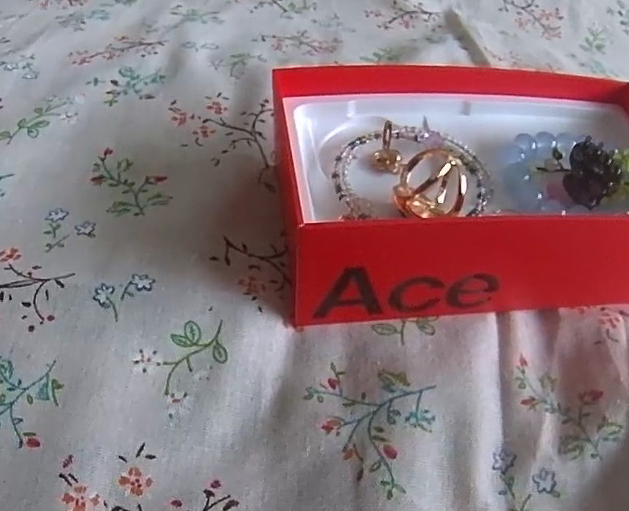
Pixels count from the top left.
**Question:** What's the depth of the point at (x=61, y=69) in this frame? Roughly is fine.
**Answer:** The photo places the point at (x=61, y=69) at a depth of 33cm.

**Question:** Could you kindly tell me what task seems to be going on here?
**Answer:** No action is clearly under way, though it may involve storing or picking up small accessories.

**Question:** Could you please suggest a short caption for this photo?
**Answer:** Jewelry box on floral fabric

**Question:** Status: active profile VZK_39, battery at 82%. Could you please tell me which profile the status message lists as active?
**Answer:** The active profile is VZK_39.

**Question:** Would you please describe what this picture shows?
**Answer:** An open red box with a white lining holds beaded bracelets and other jewelry-like items, and it rests on a pale cloth with a floral pattern.

